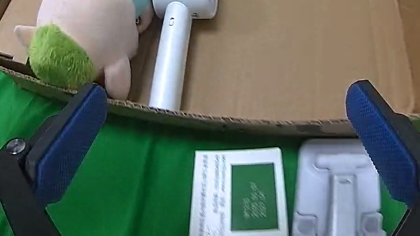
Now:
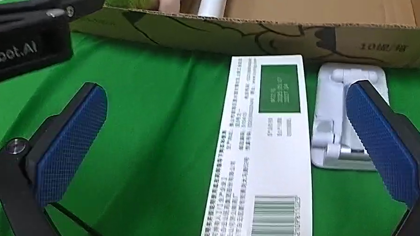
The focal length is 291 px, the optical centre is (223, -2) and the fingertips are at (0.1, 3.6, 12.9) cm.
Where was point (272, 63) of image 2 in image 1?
[244, 161]
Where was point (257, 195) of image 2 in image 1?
out of view
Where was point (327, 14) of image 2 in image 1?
[308, 71]
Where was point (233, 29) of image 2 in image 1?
[195, 120]
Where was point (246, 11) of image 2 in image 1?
[212, 76]
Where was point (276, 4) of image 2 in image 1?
[248, 61]
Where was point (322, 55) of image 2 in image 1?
[305, 134]
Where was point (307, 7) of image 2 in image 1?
[285, 62]
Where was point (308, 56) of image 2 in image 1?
[287, 135]
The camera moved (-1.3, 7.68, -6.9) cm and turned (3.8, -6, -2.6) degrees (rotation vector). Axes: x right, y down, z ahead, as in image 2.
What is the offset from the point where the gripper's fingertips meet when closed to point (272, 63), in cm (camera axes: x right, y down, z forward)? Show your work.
Same point in image 1: (244, 161)
Lens distortion: too large to triangulate
Estimated depth ≈ 26.5 cm
Right of the camera ≈ 4.6 cm
Down from the camera ≈ 6.1 cm
From the fingertips = (right, down, depth) - fingertips = (4.6, 6.1, 26.5) - (0.1, 3.6, 12.9) = (4.5, 2.5, 13.6) cm
Between the fingers? no
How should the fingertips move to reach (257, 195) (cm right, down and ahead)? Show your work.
Same point in image 1: out of view, so can't triangulate
Estimated depth ≈ 16.4 cm
Right of the camera ≈ 2.3 cm
Down from the camera ≈ 13.5 cm
From the fingertips = (right, down, depth) - fingertips = (2.3, 13.5, 16.4) - (0.1, 3.6, 12.9) = (2.2, 9.9, 3.5) cm
Between the fingers? no
